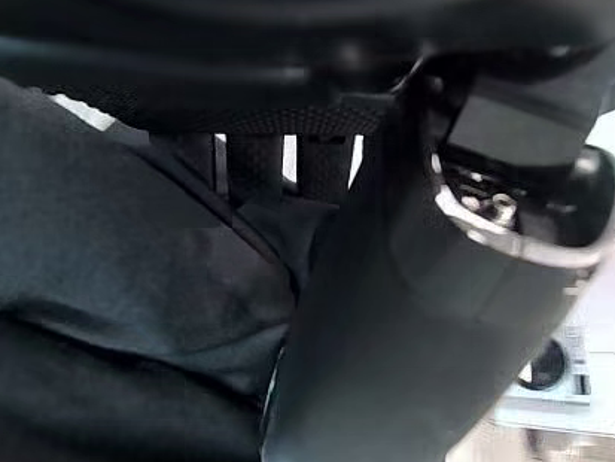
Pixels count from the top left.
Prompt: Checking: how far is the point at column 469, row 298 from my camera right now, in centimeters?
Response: 7.1 centimeters.

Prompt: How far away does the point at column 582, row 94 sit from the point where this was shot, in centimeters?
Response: 6.4 centimeters.

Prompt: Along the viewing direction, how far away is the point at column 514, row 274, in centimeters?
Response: 6.7 centimeters.

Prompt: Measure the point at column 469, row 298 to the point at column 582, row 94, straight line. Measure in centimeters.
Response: 3.3 centimeters.

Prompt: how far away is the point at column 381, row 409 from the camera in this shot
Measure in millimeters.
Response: 92 millimeters.

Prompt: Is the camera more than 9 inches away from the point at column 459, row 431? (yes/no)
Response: No.

